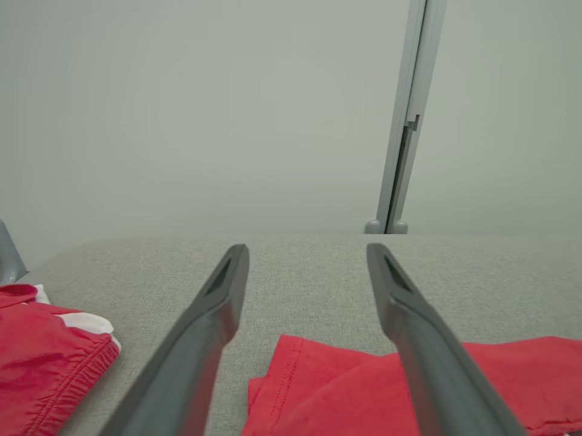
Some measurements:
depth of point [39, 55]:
0.62 m.
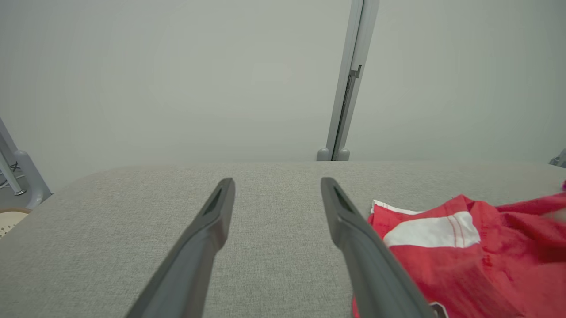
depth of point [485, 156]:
0.83 m.
